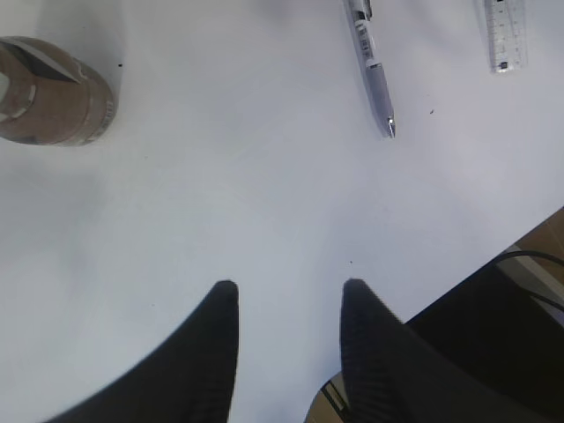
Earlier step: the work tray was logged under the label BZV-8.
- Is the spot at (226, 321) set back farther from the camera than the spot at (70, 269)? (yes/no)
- No.
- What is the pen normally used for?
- Writing
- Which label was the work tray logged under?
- BZV-8
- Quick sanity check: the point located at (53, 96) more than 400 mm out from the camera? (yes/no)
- No.
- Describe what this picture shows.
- A pale tabletop seen from above with a pen, a ruler-like strip and a brown cylindrical object near its edges, and two dark gripper fingers at the bottom.
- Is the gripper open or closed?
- The gripper is open.
